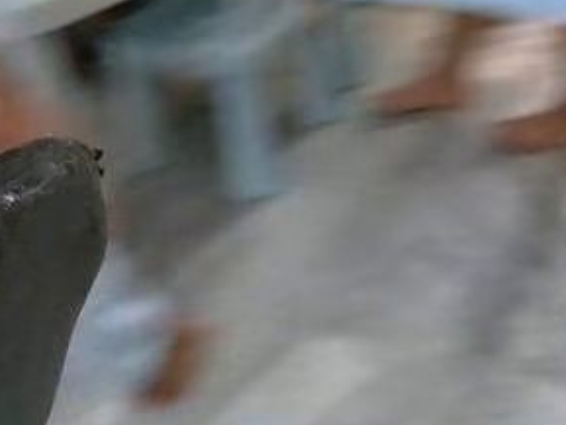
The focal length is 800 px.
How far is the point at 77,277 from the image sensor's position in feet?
0.314

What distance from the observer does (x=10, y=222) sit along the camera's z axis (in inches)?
2.95

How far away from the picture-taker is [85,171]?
9.5 centimetres

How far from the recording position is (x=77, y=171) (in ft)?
0.302

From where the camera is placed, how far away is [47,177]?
84mm
